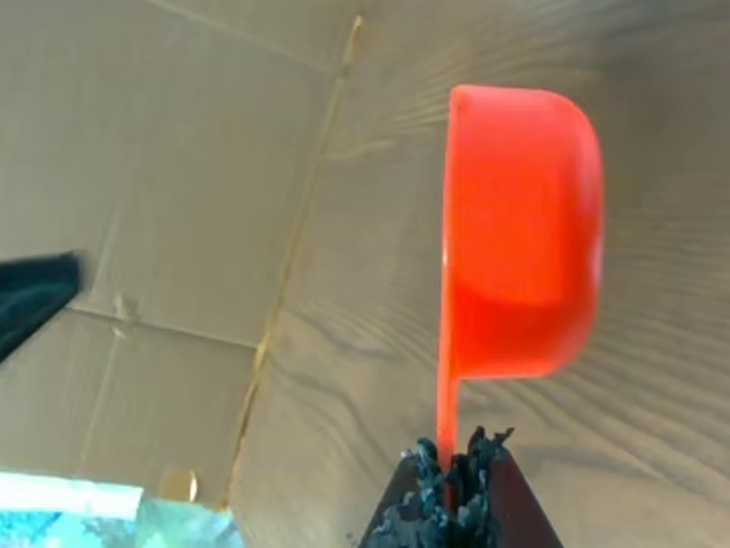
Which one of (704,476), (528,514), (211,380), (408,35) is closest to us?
(528,514)

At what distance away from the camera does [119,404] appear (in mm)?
844

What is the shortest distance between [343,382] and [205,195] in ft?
1.258

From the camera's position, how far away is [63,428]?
82.5 cm

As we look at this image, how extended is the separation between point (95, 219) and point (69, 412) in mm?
234

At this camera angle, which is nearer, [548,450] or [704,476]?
[704,476]

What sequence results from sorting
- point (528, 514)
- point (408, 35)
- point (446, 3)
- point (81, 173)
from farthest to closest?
point (81, 173) > point (408, 35) > point (446, 3) > point (528, 514)

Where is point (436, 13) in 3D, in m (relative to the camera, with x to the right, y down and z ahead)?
(0.069, -0.250, 0.618)

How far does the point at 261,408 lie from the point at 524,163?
2.550 feet

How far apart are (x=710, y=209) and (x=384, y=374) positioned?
0.304 meters

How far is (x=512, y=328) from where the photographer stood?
0.319ft

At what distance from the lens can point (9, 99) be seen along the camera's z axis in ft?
2.547

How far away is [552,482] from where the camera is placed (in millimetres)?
287

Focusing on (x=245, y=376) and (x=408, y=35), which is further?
(x=245, y=376)

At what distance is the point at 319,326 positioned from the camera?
69.7 centimetres

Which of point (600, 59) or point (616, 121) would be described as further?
point (600, 59)

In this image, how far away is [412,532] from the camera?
76 mm

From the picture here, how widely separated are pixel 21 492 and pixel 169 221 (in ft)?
1.199

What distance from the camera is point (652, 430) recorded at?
24.0 centimetres

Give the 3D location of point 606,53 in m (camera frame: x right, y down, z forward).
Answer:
(0.129, -0.117, 0.333)

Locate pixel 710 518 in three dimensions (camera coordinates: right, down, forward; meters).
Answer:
(0.116, 0.082, 0.206)

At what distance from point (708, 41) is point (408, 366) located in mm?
285

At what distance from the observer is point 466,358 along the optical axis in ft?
0.327
